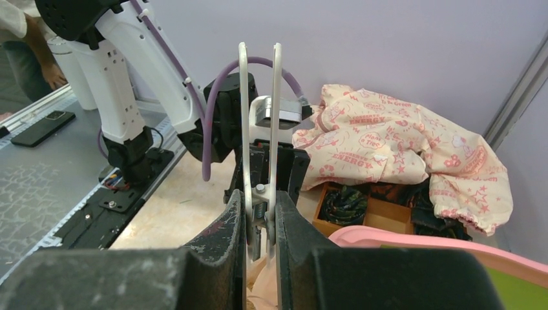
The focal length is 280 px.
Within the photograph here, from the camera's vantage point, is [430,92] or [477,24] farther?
[430,92]

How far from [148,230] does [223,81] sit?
14.12 inches

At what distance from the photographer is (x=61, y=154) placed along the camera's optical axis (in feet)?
2.349

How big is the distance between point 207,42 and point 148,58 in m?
0.387

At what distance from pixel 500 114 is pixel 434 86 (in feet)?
0.511

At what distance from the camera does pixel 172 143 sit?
0.754m

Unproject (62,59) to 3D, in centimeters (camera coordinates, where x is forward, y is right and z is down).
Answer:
(74.8, -57.4, -26.5)

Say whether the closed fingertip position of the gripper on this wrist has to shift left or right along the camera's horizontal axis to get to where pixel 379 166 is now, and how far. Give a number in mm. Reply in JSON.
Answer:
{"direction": "right", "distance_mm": 189}

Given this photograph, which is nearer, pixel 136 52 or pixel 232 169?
pixel 136 52

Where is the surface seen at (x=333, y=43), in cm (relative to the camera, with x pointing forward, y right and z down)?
(63.3, 13.5, -25.8)

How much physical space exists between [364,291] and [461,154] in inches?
24.29

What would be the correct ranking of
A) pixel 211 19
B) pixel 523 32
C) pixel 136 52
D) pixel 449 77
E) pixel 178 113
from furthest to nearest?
pixel 211 19, pixel 449 77, pixel 523 32, pixel 178 113, pixel 136 52

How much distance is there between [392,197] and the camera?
53.3 centimetres

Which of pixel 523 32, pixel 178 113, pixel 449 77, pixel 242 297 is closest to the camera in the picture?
pixel 242 297

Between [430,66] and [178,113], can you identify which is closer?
[178,113]

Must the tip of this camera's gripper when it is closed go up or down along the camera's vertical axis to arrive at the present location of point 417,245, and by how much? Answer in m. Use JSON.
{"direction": "down", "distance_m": 0.105}

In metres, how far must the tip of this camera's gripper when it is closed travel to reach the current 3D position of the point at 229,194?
0.228

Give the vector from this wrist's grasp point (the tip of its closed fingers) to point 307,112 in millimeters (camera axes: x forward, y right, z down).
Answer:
(156, 41, -69)

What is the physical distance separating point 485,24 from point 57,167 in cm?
99.1

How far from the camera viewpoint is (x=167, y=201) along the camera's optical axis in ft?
1.997

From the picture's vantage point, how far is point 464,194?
19.62 inches

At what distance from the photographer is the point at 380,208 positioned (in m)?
0.549

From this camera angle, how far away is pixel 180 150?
73.1cm

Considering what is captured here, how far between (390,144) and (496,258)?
0.733 feet

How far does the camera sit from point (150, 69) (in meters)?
0.383

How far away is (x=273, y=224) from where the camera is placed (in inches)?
5.12

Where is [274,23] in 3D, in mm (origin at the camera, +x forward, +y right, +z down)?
(641, 0, -307)
